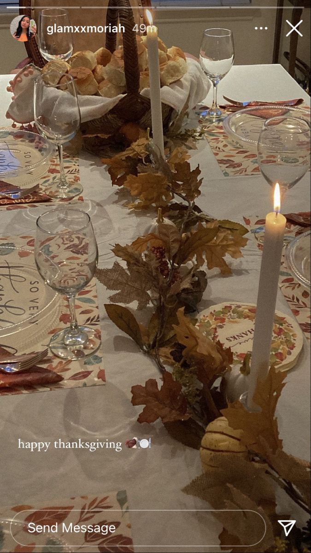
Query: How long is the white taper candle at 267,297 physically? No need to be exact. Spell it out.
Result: Twenty-six centimetres.
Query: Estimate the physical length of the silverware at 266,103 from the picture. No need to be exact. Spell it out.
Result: Eighteen centimetres.
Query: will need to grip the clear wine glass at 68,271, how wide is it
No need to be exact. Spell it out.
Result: Eight centimetres.
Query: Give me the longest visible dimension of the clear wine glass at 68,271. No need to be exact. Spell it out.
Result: Twenty-one centimetres.
